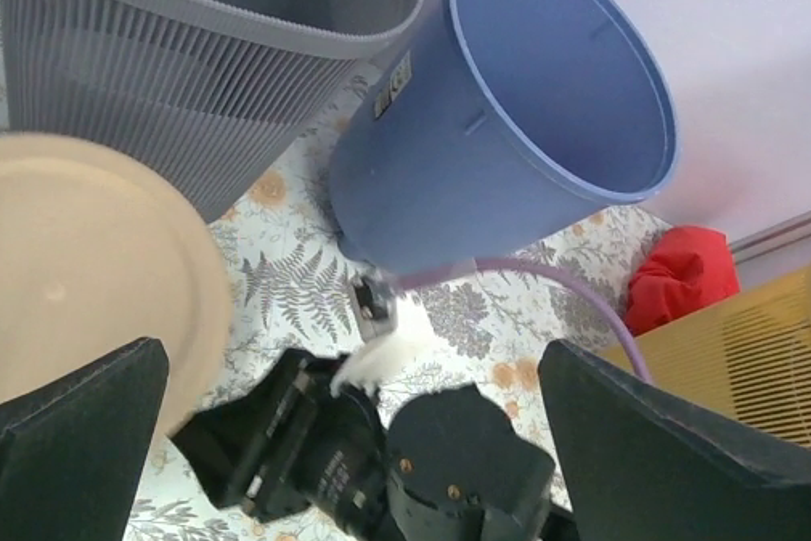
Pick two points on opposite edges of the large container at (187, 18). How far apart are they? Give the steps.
True size ~ 22.6 cm
Edge pixels: (5, 50), (379, 50)
Size in pixels = 379 - 5 = 374 px
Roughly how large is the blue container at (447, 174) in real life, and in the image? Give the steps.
True size ~ 31.1 cm
Edge pixels: (331, 162), (642, 40)
Size in pixels = sqrt((642 - 331)**2 + (162 - 40)**2) = 334 px
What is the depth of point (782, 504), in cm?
6.6
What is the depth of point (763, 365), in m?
0.55
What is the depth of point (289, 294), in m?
0.61
